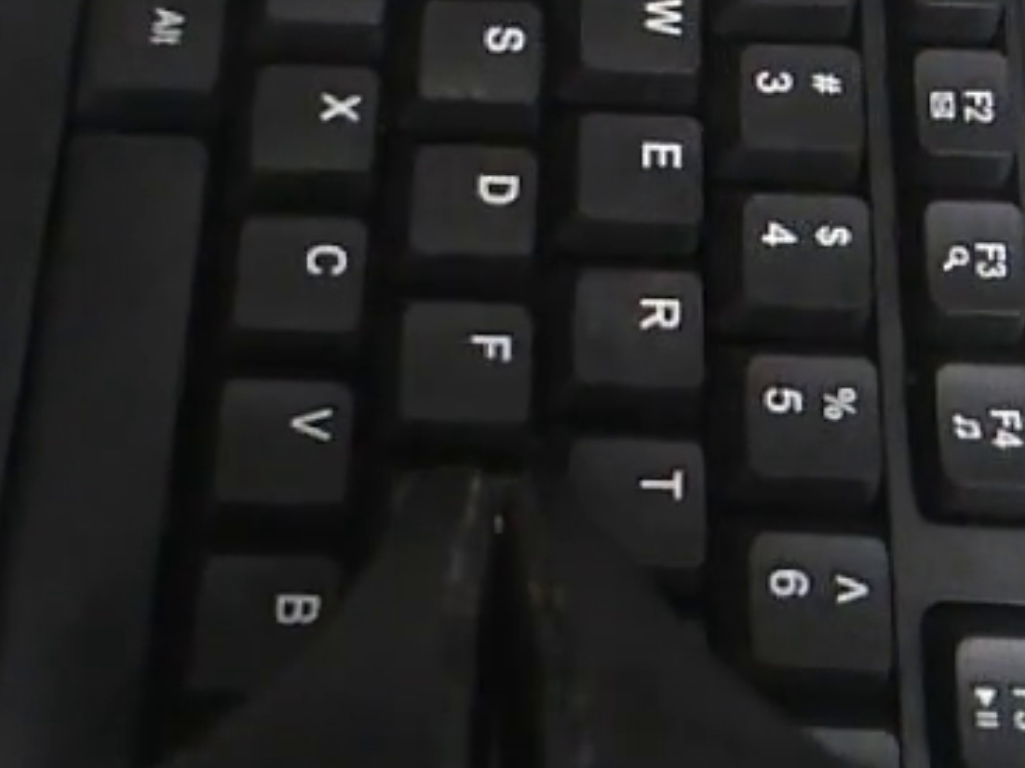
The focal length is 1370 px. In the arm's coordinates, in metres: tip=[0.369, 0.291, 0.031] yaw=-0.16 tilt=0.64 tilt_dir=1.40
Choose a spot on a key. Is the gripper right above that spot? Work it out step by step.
Key: pixel (152, 71)
Going straight down, the gripper lands at: (488, 640)
Offset right in the image ~ -0.040 m
Offset up in the image ~ 0.064 m
Image right, in the arm's axes = (cos(yaw), sin(yaw)) = (cos(-0.16), sin(-0.16)) = (0.987, -0.159)
Image up, in the arm's axes = (-sin(yaw), cos(yaw)) = (0.159, 0.987)
Move = offset right * image right + offset up * image up = -0.040 * (0.987, -0.159) + 0.064 * (0.159, 0.987) = (-0.029, 0.070) m
Target = tip + move = (0.369, 0.291) + (-0.029, 0.070) = (0.340, 0.361) m
Distance to move = sqrt((-0.029)**2 + 0.070**2) = 0.076 m
Lined up (within 0.02 m)? 0.076 >= 0.02, so no
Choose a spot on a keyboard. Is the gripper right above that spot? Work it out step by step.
Keyboard: pixel (504, 57)
Going straight down, the gripper lands at: (488, 640)
Offset right in the image ~ 0.001 m
Offset up in the image ~ 0.067 m
Image right, in the arm's axes = (cos(yaw), sin(yaw)) = (cos(-0.16), sin(-0.16)) = (0.987, -0.159)
Image up, in the arm's axes = (-sin(yaw), cos(yaw)) = (0.159, 0.987)
Move = offset right * image right + offset up * image up = 0.001 * (0.987, -0.159) + 0.067 * (0.159, 0.987) = (0.012, 0.066) m
Target = tip + move = (0.369, 0.291) + (0.012, 0.066) = (0.381, 0.357) m
Distance to move = sqrt(0.012**2 + 0.066**2) = 0.067 m
Lined up (within 0.02 m)? 0.067 >= 0.02, so no
